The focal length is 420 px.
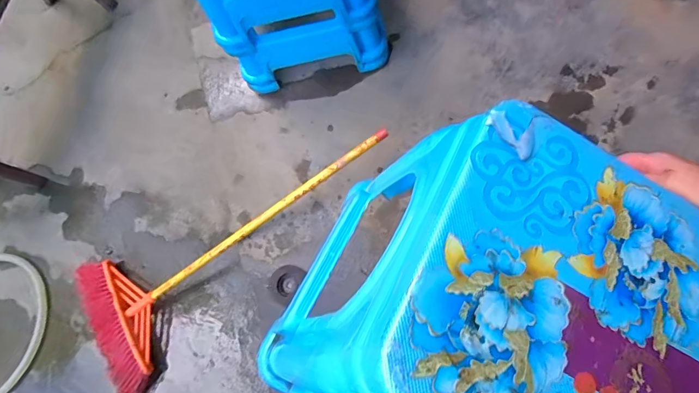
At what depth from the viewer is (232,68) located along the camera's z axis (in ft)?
4.117

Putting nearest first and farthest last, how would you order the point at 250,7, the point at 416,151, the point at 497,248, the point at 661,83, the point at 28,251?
the point at 497,248 < the point at 416,151 < the point at 250,7 < the point at 661,83 < the point at 28,251

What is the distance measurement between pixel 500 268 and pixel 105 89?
1447mm

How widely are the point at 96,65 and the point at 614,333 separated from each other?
159.2 cm

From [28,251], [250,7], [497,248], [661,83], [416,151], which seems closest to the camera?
[497,248]

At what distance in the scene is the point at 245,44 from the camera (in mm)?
1031

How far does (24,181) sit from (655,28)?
1.917 meters

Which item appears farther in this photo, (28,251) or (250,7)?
(28,251)

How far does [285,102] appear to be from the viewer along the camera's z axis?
48.41 inches

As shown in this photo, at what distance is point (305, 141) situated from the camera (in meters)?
1.166

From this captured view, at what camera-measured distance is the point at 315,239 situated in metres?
1.107

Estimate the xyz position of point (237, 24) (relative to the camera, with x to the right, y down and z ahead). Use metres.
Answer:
(-0.253, -0.391, 0.982)

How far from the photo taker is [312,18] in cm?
99.6

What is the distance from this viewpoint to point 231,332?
1172 mm

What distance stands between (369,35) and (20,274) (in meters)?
1.220

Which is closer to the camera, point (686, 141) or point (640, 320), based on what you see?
point (640, 320)

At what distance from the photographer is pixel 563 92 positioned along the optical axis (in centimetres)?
109.7

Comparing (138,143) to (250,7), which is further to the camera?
(138,143)

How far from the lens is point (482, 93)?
1.074 m

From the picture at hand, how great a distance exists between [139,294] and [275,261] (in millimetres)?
406

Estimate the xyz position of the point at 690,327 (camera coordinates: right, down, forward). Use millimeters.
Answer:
(293, 113, 340)

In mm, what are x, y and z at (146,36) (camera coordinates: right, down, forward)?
(-690, -547, 1500)

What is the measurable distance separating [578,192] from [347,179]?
787 mm
